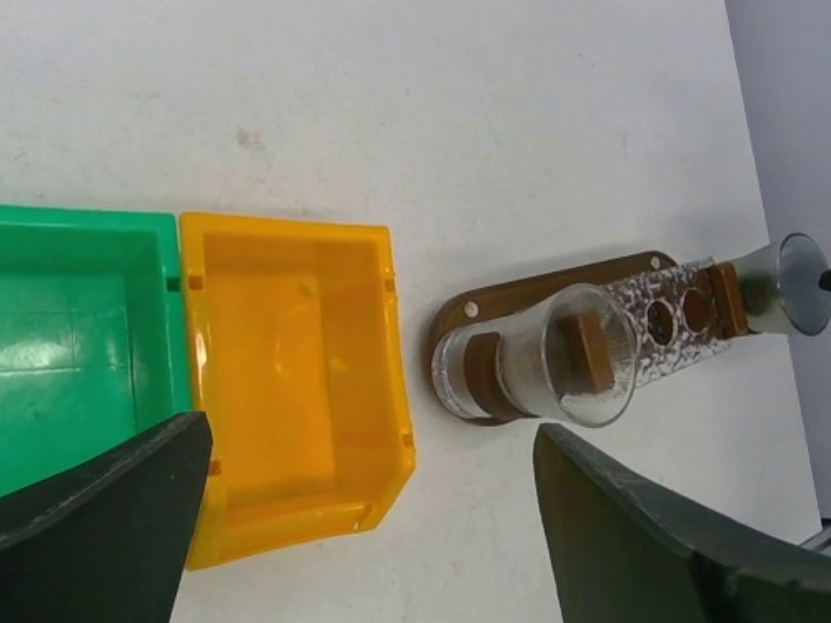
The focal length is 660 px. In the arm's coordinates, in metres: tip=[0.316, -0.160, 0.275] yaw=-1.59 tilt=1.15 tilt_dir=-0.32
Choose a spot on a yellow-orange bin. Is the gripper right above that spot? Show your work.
Yellow-orange bin: at (292, 304)
Going straight down, the gripper lands at: (134, 451)
Offset right in the image ≈ 0.088 m
Offset up in the image ≈ 0.095 m
Image right, in the arm's axes = (cos(yaw), sin(yaw)) = (cos(-1.59), sin(-1.59)) = (-0.019, -1.000)
Image up, in the arm's axes = (-sin(yaw), cos(yaw)) = (1.000, -0.019)
Move = offset right × image right + offset up × image up = 0.088 × (-0.019, -1.000) + 0.095 × (1.000, -0.019) = (0.093, -0.090) m
New position = tip + move = (0.316, -0.160) + (0.093, -0.090) = (0.409, -0.250) m
Length of the move = √(0.093² + (-0.090)²) = 0.129 m
Lined up (within 0.02 m)? 0.129 ≥ 0.02, so no
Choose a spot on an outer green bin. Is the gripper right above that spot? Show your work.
Outer green bin: at (30, 350)
Going straight down, the gripper lands at: (134, 451)
Offset right in the image ≈ -0.057 m
Offset up in the image ≈ 0.051 m
Image right, in the arm's axes = (cos(yaw), sin(yaw)) = (cos(-1.59), sin(-1.59)) = (-0.019, -1.000)
Image up, in the arm's axes = (-sin(yaw), cos(yaw)) = (1.000, -0.019)
Move = offset right × image right + offset up × image up = -0.057 × (-0.019, -1.000) + 0.051 × (1.000, -0.019) = (0.052, 0.056) m
New position = tip + move = (0.316, -0.160) + (0.052, 0.056) = (0.368, -0.104) m
Length of the move = √(0.052² + 0.056²) = 0.076 m
Lined up (within 0.02 m)? 0.076 ≥ 0.02, so no
